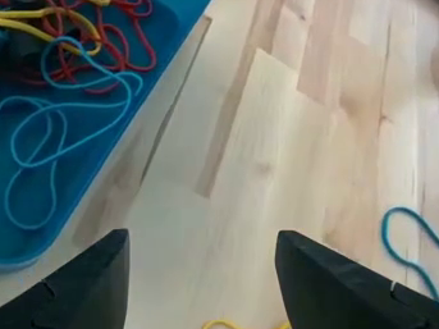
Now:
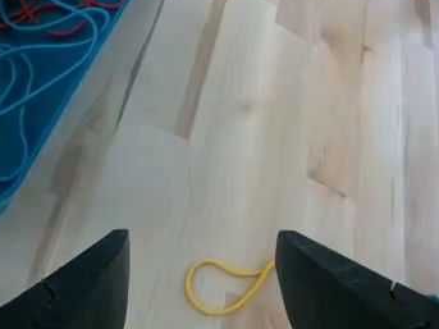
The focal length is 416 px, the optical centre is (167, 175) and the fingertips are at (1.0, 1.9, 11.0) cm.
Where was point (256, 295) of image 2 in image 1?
out of view
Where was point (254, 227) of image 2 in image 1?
[267, 289]
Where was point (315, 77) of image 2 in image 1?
[333, 143]
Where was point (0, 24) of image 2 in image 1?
[41, 82]
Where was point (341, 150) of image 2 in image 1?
[356, 215]
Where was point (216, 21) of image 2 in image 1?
[240, 87]
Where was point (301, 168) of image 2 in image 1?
[317, 232]
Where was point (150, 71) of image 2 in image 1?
[175, 131]
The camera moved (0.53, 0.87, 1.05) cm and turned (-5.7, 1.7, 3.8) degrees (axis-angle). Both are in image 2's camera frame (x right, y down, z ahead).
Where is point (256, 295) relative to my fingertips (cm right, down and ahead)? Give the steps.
In image 1: out of view, so can't triangulate
Estimated depth ~ 23.8 cm
Right of the camera = (x - centre x) * depth / focal length = (256 - 167) * 23.8 / 416 = 5.1 cm
Down from the camera = (y - centre y) * depth / focal length = (295 - 175) * 23.8 / 416 = 6.9 cm
From the fingertips = (right, down, depth) - fingertips = (5.1, 6.9, 23.8) - (1.0, 1.9, 11.0) = (4.1, 5.0, 12.8) cm
Between the fingers? no
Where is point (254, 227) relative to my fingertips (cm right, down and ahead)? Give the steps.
In image 1: (267, 289)
Lens distortion: small
With the camera's turn undone = (267, 289) rotated by (5.7, -1.7, -3.8) degrees = (258, 239)
Shift in y = 239 - 227 = 12 px
Pixels from centre = 239 - 175 = 64 px
Depth = (focal length * move down - pixels from centre * move ahead) / shift = (416 * 0.87 - 64 * 1.05) / 12 = (361.92 - 67.2) / 12 = 294.72 / 12 = 24.6 cm
Right of the camera = (x - centre x) * depth / focal length = (254 - 167) * 24.6 / 416 = 5.1 cm
Down from the camera = (y - centre y) * depth / focal length = (227 - 175) * 24.6 / 416 = 3.1 cm
From the fingertips = (right, down, depth) - fingertips = (5.1, 3.1, 24.6) - (1.0, 1.9, 11.0) = (4.1, 1.2, 13.6) cm
Between the fingers? no
